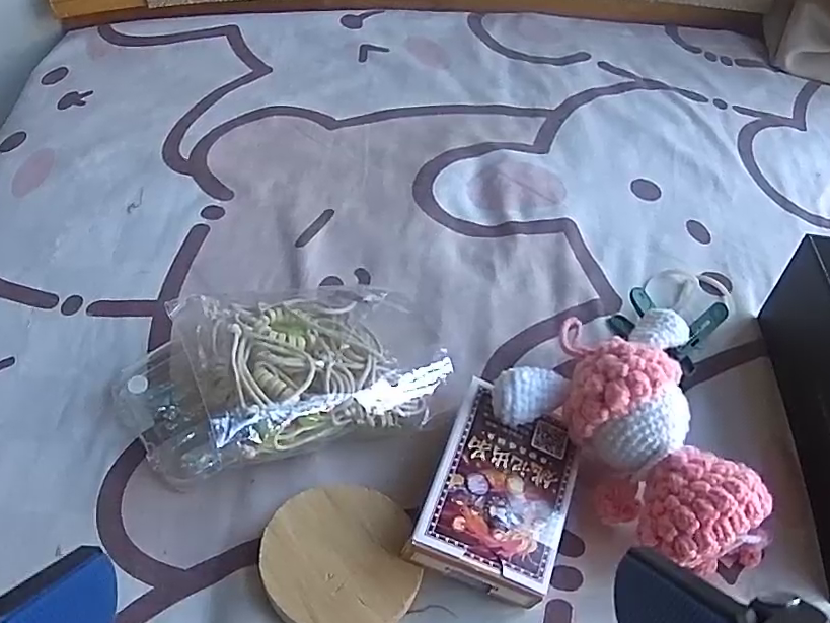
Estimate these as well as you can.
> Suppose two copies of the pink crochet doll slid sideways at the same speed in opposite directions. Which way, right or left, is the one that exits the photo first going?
Right.
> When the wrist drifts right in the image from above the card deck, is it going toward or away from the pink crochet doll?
Toward.
